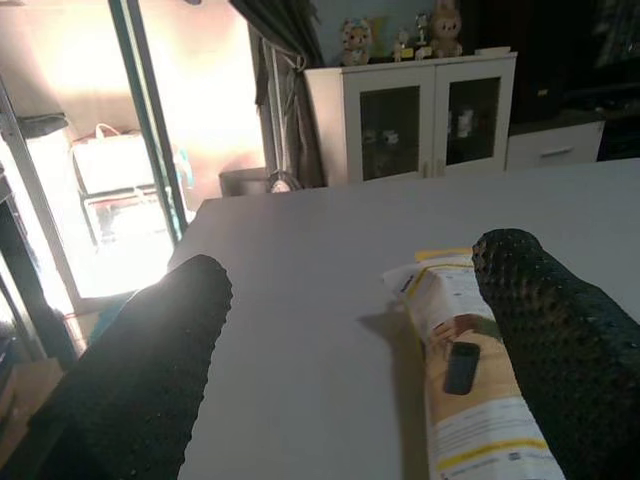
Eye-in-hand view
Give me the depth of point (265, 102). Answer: 142.4 cm.
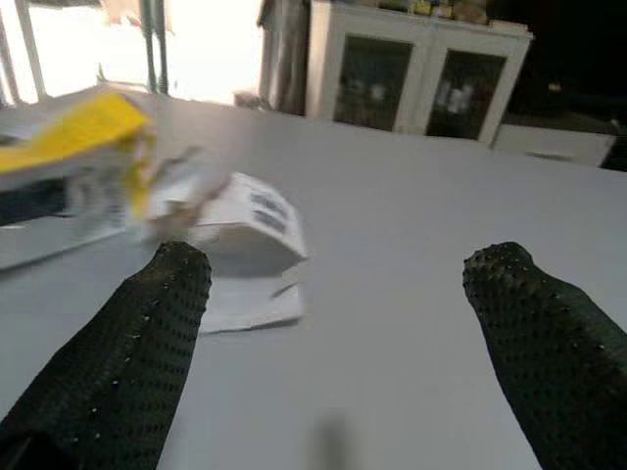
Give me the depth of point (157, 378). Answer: 7.0 cm.
